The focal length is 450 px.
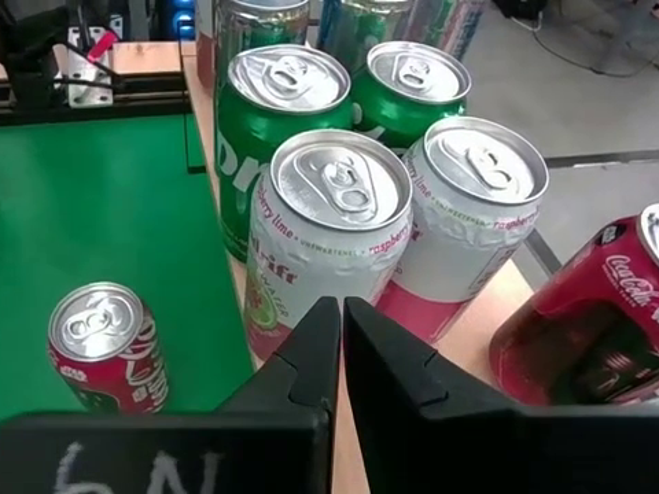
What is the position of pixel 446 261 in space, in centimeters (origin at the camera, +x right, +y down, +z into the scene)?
(5.1, 0.6, 19.8)

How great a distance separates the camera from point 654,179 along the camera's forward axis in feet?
7.063

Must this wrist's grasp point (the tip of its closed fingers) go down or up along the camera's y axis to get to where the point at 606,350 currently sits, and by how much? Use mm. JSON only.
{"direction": "down", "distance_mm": 26}

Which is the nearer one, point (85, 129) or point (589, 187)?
point (85, 129)

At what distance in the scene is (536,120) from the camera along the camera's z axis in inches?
90.53

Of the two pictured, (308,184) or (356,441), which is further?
(356,441)

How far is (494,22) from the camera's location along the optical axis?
116.56 inches

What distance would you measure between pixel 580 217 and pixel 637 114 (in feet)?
3.603

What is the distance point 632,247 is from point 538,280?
5.200 feet

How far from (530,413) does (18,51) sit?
59.0cm

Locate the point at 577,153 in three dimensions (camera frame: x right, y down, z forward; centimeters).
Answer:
(117.8, -44.9, 217.6)

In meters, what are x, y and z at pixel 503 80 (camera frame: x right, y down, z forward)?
(0.955, -0.921, 2.498)

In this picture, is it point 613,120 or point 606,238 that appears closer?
point 606,238

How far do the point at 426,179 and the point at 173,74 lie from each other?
1.765 ft

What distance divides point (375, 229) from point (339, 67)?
0.320 feet

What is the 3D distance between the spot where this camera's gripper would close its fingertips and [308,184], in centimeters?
7.0

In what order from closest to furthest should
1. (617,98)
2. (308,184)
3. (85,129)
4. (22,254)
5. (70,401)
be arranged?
(308,184) < (70,401) < (22,254) < (85,129) < (617,98)

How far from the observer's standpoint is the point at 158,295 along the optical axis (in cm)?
41.5

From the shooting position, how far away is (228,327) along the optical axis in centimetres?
41.0

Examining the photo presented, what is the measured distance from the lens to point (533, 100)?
2.413 meters

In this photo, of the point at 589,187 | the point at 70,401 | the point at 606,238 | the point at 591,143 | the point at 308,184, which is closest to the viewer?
the point at 308,184

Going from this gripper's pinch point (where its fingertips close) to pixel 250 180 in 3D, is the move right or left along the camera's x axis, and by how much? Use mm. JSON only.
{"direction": "left", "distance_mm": 43}

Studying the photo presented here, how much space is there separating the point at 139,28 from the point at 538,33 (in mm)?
2569

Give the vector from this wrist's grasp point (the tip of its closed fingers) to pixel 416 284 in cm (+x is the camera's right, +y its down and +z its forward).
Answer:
(3.6, 0.0, 10.6)

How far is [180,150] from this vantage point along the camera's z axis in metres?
0.541

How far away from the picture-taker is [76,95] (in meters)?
0.537

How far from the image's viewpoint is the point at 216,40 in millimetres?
243
